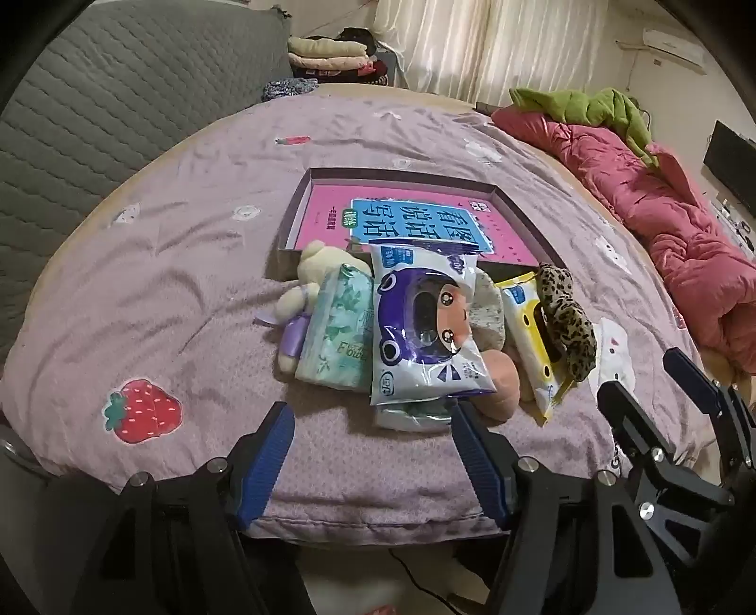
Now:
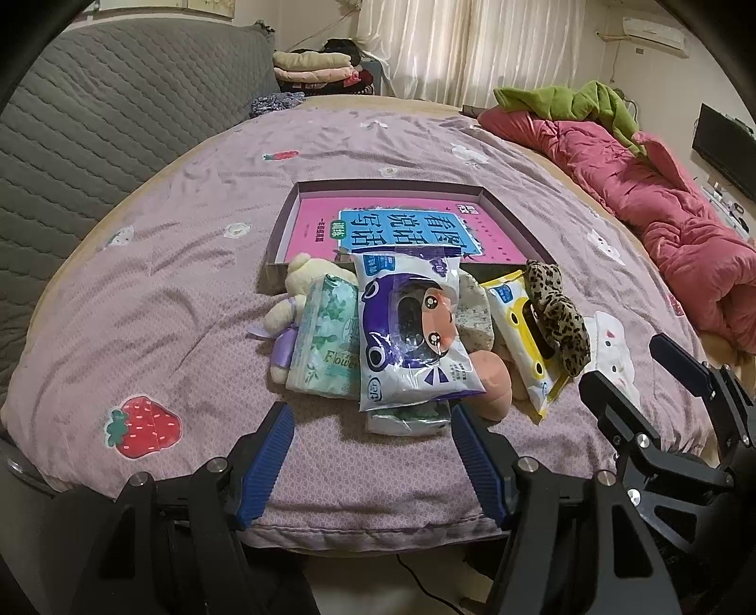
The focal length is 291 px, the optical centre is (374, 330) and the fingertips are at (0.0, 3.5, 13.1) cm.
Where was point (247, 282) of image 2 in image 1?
[256, 266]
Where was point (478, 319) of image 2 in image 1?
[491, 318]
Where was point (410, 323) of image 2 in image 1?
[425, 319]
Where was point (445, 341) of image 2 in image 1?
[458, 339]
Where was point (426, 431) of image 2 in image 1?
[434, 427]
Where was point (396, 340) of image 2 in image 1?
[411, 335]
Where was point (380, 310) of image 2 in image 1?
[396, 303]
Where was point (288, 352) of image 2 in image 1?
[298, 341]
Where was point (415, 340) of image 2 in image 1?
[429, 336]
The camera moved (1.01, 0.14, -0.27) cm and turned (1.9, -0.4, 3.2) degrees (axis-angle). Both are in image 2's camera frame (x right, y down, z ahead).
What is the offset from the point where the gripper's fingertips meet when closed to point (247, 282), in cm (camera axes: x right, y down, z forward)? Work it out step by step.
Match in image 1: (256, 266)
Lens distortion: small
Corrected for the turn = (256, 266) rotated by (-1.9, 0.4, -3.2) degrees = (256, 283)
Disparity in x = 256 − 247 = 9 px, too small to triangulate
Estimated depth ≈ 27.2 cm
Right of the camera ≈ -12.9 cm
Down from the camera ≈ -4.9 cm
Offset = (right, down, depth) − fingertips = (-12.9, -4.9, 27.2) − (0.0, 3.5, 13.1) = (-12.9, -8.4, 14.1) cm
Between the fingers? no
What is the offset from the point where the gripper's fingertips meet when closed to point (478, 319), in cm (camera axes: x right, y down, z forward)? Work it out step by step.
Match in image 1: (491, 318)
Lens distortion: too large to triangulate
Estimated depth ≈ 19.7 cm
Right of the camera ≈ 7.3 cm
Down from the camera ≈ -0.8 cm
Offset = (right, down, depth) − fingertips = (7.3, -0.8, 19.7) − (0.0, 3.5, 13.1) = (7.3, -4.3, 6.6) cm
Between the fingers? no
